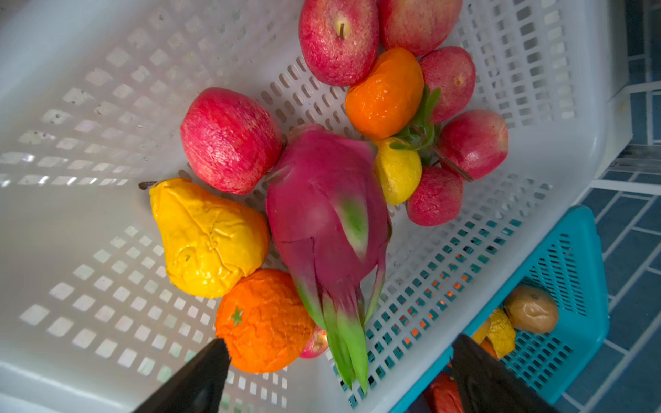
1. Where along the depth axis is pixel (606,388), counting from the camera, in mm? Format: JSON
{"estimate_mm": 300}
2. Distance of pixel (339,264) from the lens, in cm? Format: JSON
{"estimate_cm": 14.1}
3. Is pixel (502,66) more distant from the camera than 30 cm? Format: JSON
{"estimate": false}
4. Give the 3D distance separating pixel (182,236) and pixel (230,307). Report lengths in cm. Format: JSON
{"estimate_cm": 5.3}
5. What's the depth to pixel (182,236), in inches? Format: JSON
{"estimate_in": 5.6}
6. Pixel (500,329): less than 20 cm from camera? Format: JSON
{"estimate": false}
